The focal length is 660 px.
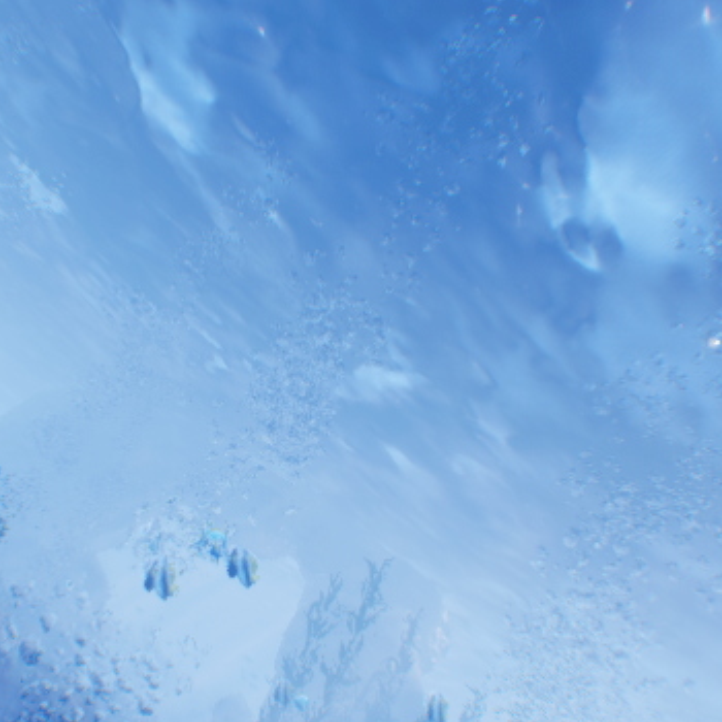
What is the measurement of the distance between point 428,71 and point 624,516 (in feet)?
42.7

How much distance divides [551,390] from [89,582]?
24734 mm

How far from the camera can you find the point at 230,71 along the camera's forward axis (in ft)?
43.7

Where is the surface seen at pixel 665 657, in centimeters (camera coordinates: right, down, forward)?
(1112, 1113, 2497)

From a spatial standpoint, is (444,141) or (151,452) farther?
(151,452)

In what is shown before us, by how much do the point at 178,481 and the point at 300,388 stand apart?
12.9m

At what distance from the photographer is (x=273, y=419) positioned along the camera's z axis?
1017 inches

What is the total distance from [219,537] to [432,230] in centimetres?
760

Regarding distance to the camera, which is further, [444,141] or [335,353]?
[335,353]

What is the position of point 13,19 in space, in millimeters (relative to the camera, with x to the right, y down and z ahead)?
(-7850, -7516, 15082)

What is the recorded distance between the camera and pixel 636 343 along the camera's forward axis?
13789mm

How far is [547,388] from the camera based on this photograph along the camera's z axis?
16.1m

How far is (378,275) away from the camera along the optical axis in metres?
15.9

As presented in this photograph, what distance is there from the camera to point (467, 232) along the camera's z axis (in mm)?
13637

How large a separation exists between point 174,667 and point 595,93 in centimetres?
4529

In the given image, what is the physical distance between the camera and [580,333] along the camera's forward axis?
46.8ft

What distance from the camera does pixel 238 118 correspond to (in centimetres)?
1417

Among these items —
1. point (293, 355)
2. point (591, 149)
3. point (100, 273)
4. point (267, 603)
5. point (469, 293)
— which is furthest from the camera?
point (267, 603)

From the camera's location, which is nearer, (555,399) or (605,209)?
(605,209)

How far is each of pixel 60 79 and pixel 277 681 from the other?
14423mm

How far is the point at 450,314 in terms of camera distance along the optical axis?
51.7ft

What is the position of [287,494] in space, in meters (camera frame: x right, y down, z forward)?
(-3.57, 6.43, 30.64)

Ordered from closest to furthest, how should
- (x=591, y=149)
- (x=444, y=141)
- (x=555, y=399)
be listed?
(x=591, y=149)
(x=444, y=141)
(x=555, y=399)
